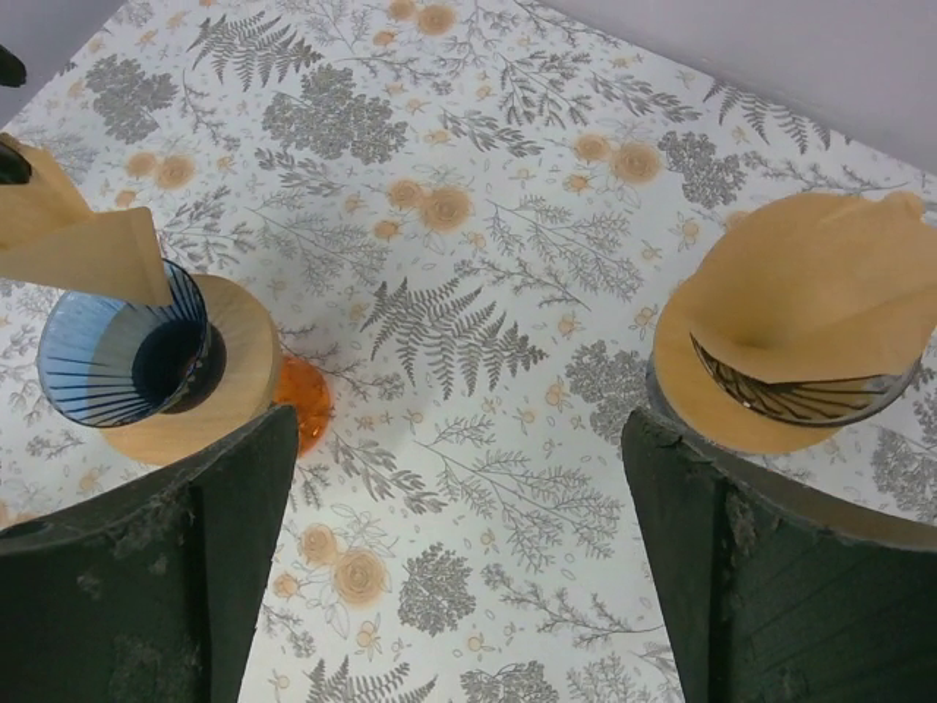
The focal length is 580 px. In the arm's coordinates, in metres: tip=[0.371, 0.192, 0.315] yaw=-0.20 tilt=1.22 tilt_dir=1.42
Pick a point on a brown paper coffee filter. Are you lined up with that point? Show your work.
Brown paper coffee filter: pixel (63, 245)
Going straight down, the gripper lands at: (506, 508)
Gap right in the picture ≈ -0.184 m
Gap up in the picture ≈ 0.097 m
Picture right, in the arm's axes = (cos(yaw), sin(yaw)) = (cos(-0.20), sin(-0.20)) = (0.980, -0.199)
Picture up, in the arm's axes = (-sin(yaw), cos(yaw)) = (0.199, 0.980)
Move = gap right × picture right + gap up × picture up = -0.184 × (0.980, -0.199) + 0.097 × (0.199, 0.980) = (-0.161, 0.132) m
Target = tip + move = (0.371, 0.192) + (-0.161, 0.132) = (0.210, 0.324) m
Length of the move = √((-0.161)² + 0.132²) = 0.208 m
Lined up (within 0.02 m)? 0.208 ≥ 0.02, so no
